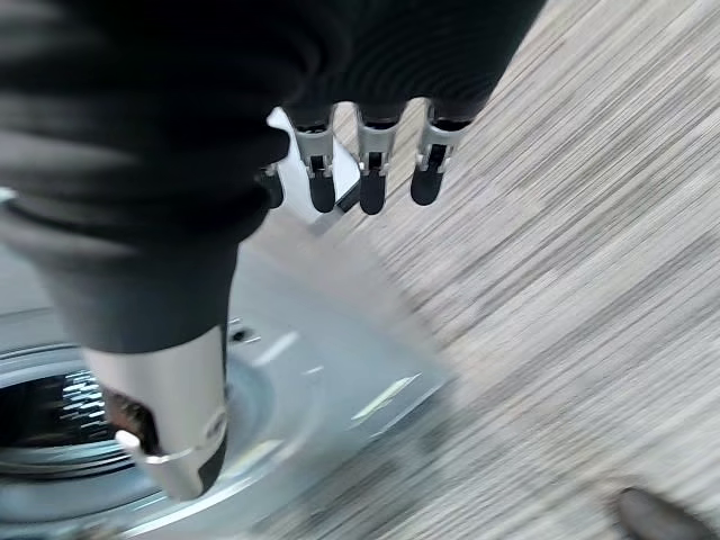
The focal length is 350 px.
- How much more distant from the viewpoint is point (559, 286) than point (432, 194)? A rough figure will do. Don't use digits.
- Forty centimetres.
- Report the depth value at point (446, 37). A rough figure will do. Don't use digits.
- Seven centimetres.
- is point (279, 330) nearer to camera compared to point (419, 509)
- Yes.
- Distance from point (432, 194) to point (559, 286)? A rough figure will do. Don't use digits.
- Fifty-one centimetres.
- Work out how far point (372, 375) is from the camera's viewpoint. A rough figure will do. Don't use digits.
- Forty-four centimetres.
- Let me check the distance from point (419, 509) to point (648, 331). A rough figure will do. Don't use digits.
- Forty-three centimetres.
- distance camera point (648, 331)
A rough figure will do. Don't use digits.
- Forty-nine centimetres.
